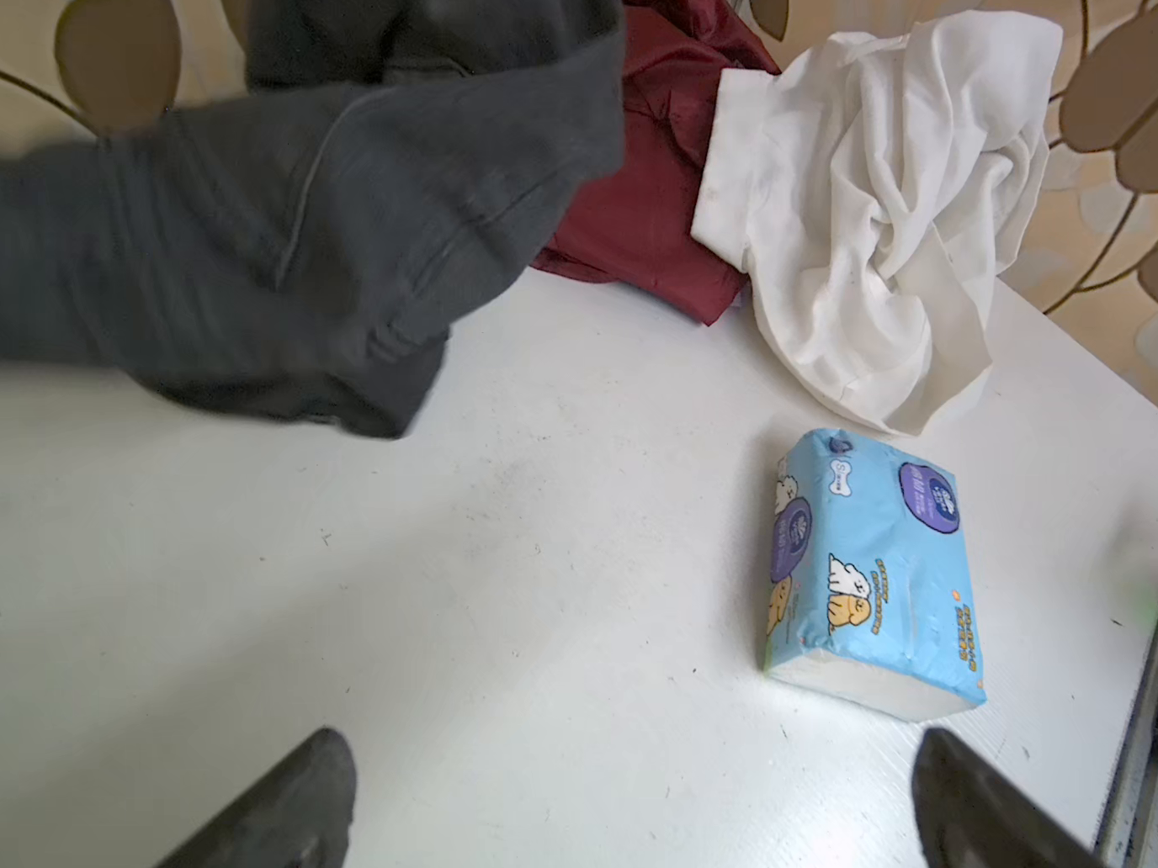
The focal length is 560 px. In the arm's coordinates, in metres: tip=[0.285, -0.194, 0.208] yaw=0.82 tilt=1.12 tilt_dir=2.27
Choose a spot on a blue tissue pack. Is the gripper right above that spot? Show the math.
Blue tissue pack: at (870, 606)
Spot straight below the gripper: (520, 841)
Offset right in the picture ≈ 0.157 m
Offset up in the picture ≈ 0.089 m
Picture right, in the arm's axes = (cos(yaw), sin(yaw)) = (cos(0.82), sin(0.82)) = (0.682, 0.731)
Picture up, in the arm's axes = (-sin(yaw), cos(yaw)) = (-0.731, 0.682)
Move = offset right * picture right + offset up * picture up = 0.157 * (0.682, 0.731) + 0.089 * (-0.731, 0.682) = (0.042, 0.175) m
Target = tip + move = (0.285, -0.194) + (0.042, 0.175) = (0.327, -0.019) m
Length of the move = sqrt(0.042^2 + 0.175^2) = 0.180 m
Lined up (within 0.02 m)? 0.180 >= 0.02, so no
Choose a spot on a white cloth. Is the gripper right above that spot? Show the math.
White cloth: at (876, 158)
Spot straight below the gripper: (520, 841)
Offset right in the picture ≈ 0.202 m
Offset up in the picture ≈ 0.387 m
Picture right, in the arm's axes = (cos(yaw), sin(yaw)) = (cos(0.82), sin(0.82)) = (0.682, 0.731)
Picture up, in the arm's axes = (-sin(yaw), cos(yaw)) = (-0.731, 0.682)
Move = offset right * picture right + offset up * picture up = 0.202 * (0.682, 0.731) + 0.387 * (-0.731, 0.682) = (-0.145, 0.412) m
Target = tip + move = (0.285, -0.194) + (-0.145, 0.412) = (0.140, 0.218) m
Length of the move = sqrt((-0.145)^2 + 0.412^2) = 0.437 m
Lined up (within 0.02 m)? 0.437 >= 0.02, so no
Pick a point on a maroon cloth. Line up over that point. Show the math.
Maroon cloth: at (624, 239)
Spot straight below the gripper: (520, 841)
Offset right in the picture ≈ 0.036 m
Offset up in the picture ≈ 0.375 m
Picture right, in the arm's axes = (cos(yaw), sin(yaw)) = (cos(0.82), sin(0.82)) = (0.682, 0.731)
Picture up, in the arm's axes = (-sin(yaw), cos(yaw)) = (-0.731, 0.682)
Move = offset right * picture right + offset up * picture up = 0.036 * (0.682, 0.731) + 0.375 * (-0.731, 0.682) = (-0.250, 0.282) m
Target = tip + move = (0.285, -0.194) + (-0.250, 0.282) = (0.035, 0.088) m
Length of the move = sqrt((-0.250)^2 + 0.282^2) = 0.377 m
Lined up before moving (within 0.02 m)? 0.377 >= 0.02, so no
